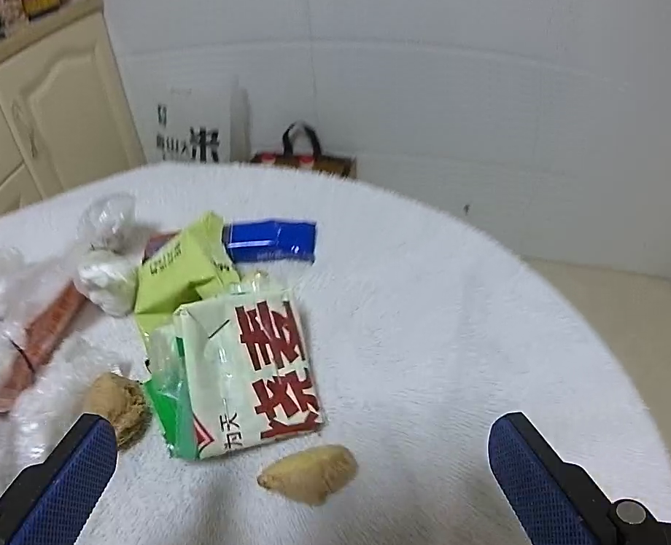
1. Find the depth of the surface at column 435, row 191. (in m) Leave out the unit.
1.142
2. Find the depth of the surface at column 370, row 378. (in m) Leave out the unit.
0.202
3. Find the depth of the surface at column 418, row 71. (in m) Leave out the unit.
0.919
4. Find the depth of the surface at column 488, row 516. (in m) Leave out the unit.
0.154
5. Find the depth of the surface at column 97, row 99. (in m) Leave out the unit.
0.943
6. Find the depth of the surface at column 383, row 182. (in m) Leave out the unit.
1.149
